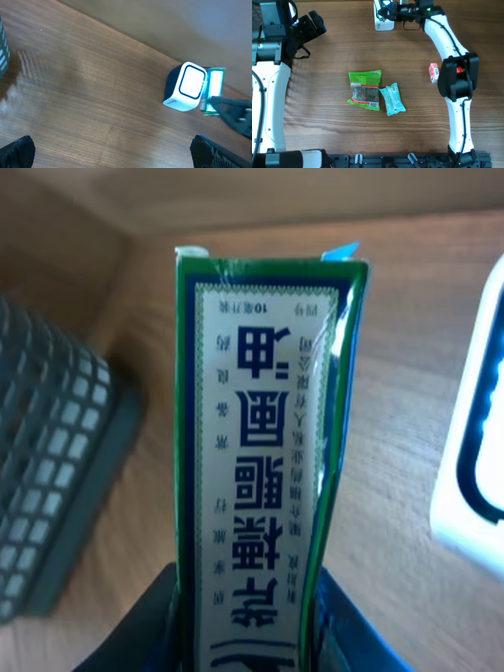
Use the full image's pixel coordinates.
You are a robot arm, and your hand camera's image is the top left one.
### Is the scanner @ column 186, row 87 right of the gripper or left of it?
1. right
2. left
1

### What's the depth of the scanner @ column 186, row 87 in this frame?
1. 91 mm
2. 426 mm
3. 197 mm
2

